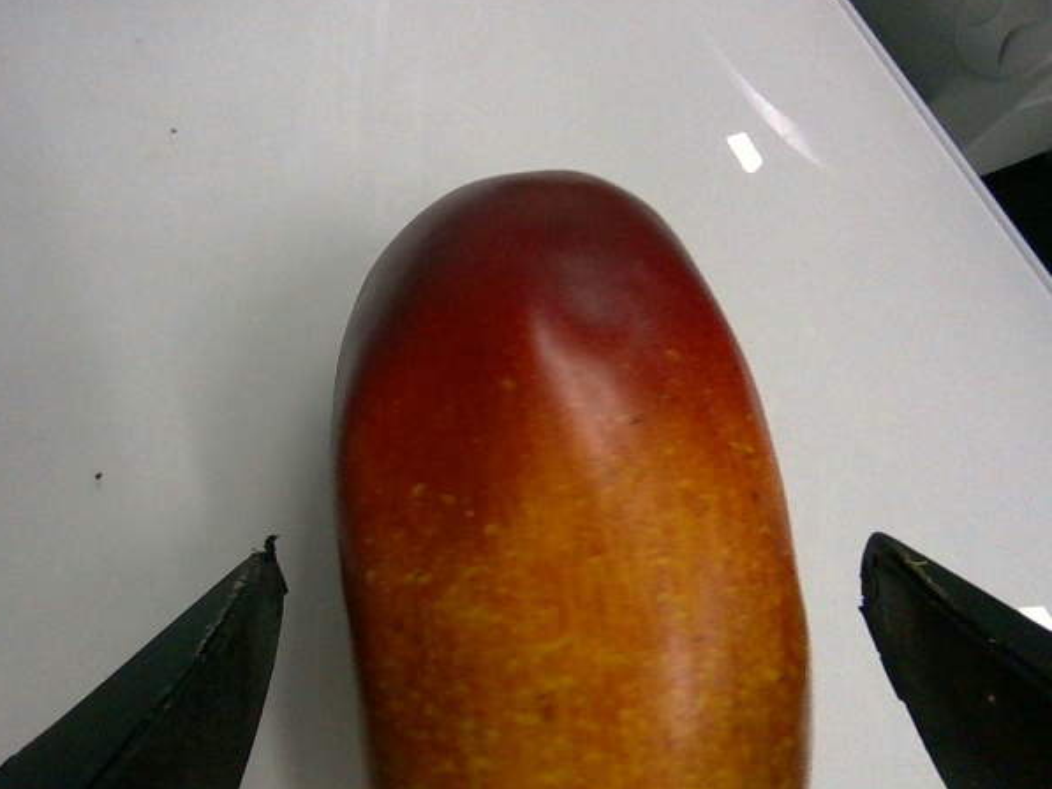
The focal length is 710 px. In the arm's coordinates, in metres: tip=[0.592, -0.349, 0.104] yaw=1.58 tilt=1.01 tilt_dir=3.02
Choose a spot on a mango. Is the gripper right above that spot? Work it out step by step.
Mango: at (577, 525)
Going straight down, the gripper lands at: (568, 558)
Offset right in the image ≈ -0.007 m
Offset up in the image ≈ -0.005 m (measured parallel to the ground, though from here the point appears above the landing spot)
Image right, in the arm's axes = (cos(yaw), sin(yaw)) = (cos(1.58), sin(1.58)) = (-0.009, 1.000)
Image up, in the arm's axes = (-sin(yaw), cos(yaw)) = (-1.000, -0.009)
Move = offset right × image right + offset up × image up = -0.007 × (-0.009, 1.000) + (-0.005) × (-1.000, -0.009) = (0.005, -0.007) m
Goal = tip + move = (0.592, -0.349) + (0.005, -0.007) = (0.597, -0.356) m
Distance to move = √(0.005² + (-0.007)²) = 0.009 m
Lined up (within 0.02 m)? 0.009 < 0.02, so yes
